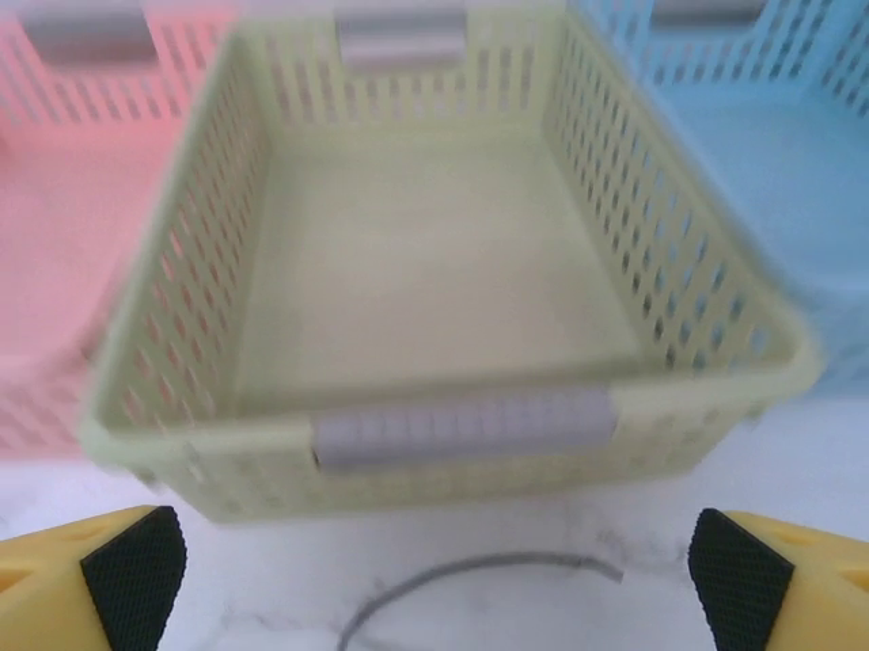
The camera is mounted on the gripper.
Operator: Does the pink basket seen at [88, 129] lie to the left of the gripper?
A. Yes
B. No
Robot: A
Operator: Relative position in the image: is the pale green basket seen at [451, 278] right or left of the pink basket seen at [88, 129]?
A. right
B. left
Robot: A
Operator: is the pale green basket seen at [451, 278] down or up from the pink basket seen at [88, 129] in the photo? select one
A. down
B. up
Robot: A
